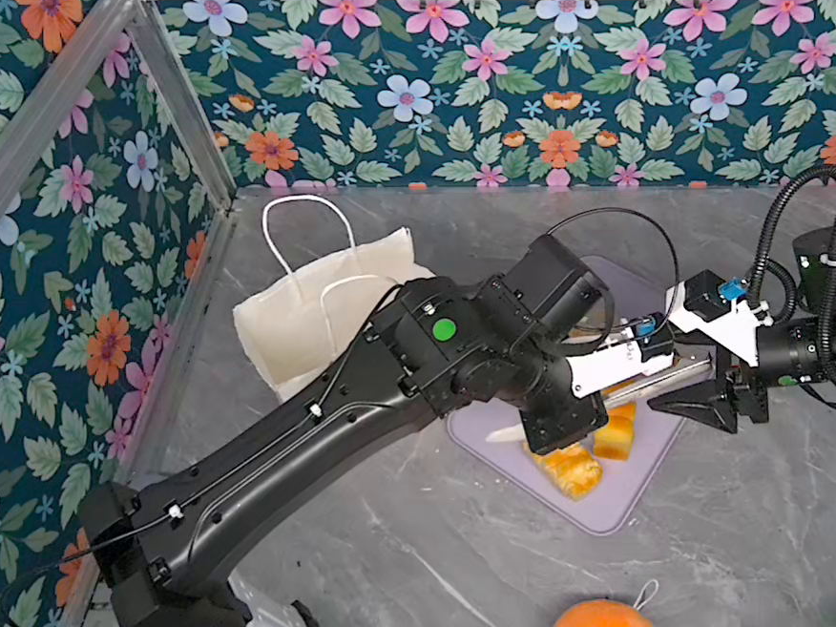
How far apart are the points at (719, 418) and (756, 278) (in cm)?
13.1
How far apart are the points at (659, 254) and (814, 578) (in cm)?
51.5
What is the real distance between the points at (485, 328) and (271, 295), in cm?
40.4
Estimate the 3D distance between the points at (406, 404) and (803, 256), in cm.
34.1
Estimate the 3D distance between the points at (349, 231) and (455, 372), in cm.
36.9
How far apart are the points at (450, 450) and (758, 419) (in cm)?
45.9
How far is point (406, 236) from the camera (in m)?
0.824
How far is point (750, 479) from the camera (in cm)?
91.2
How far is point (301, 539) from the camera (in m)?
0.873
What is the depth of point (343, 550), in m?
0.862
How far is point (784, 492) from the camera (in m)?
0.901
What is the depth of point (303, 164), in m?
1.230
